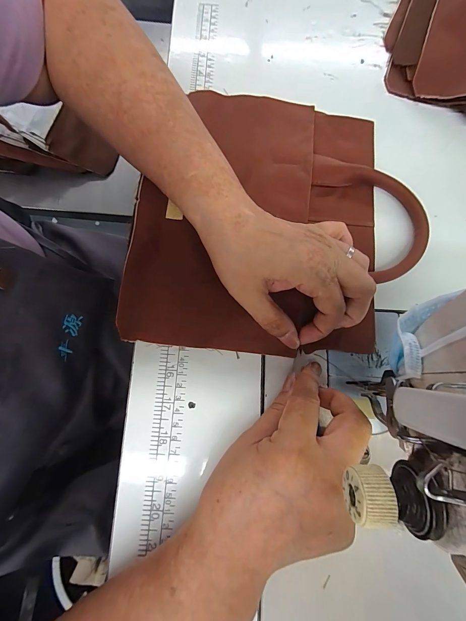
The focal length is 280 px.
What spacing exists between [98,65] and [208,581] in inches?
13.07

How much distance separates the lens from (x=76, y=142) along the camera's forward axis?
21.55 inches

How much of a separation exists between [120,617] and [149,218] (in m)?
0.270

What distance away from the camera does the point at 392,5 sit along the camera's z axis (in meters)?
0.325

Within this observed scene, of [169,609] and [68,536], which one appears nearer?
[169,609]

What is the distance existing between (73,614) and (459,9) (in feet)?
1.969

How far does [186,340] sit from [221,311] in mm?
37

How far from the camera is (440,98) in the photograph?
284mm

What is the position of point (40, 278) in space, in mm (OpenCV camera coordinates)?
(-139, -23, 203)

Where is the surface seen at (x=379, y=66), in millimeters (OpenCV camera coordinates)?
(159, -266, 307)

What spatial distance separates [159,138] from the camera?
198mm

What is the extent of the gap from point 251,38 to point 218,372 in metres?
0.389

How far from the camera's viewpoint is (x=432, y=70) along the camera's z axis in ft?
0.937

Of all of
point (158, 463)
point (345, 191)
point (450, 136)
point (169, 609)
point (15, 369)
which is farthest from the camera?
point (450, 136)

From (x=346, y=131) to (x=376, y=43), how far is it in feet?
0.418

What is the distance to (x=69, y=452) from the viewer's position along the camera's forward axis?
303 millimetres

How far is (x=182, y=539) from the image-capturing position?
0.168 meters

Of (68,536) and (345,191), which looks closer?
(345,191)

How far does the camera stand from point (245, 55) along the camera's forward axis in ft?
1.115

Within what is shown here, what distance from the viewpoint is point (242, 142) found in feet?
0.892

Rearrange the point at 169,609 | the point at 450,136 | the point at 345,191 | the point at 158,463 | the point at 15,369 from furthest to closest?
the point at 450,136 → the point at 345,191 → the point at 158,463 → the point at 15,369 → the point at 169,609

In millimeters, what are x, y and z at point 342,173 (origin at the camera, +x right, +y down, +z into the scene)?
(102, -128, 262)

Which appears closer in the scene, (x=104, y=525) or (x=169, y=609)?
(x=169, y=609)
